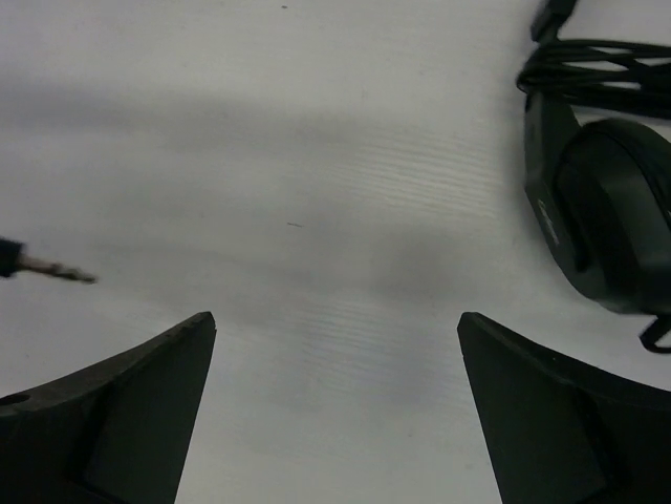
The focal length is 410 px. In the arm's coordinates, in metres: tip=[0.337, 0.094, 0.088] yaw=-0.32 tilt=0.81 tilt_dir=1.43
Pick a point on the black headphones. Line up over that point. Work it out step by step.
Black headphones: pixel (598, 175)
Spot straight below the gripper: (368, 284)
Offset right in the picture ≈ 0.102 m
Offset up in the picture ≈ 0.054 m
Picture right, in the arm's axes = (cos(yaw), sin(yaw)) = (cos(-0.32), sin(-0.32)) = (0.949, -0.315)
Picture up, in the arm's axes = (-sin(yaw), cos(yaw)) = (0.315, 0.949)
Move = offset right · picture right + offset up · picture up = 0.102 · (0.949, -0.315) + 0.054 · (0.315, 0.949) = (0.114, 0.019) m
Goal = tip + move = (0.337, 0.094) + (0.114, 0.019) = (0.451, 0.113) m
Distance to move = √(0.114² + 0.019²) = 0.116 m
Lined up before moving (within 0.02 m)? 0.116 ≥ 0.02, so no
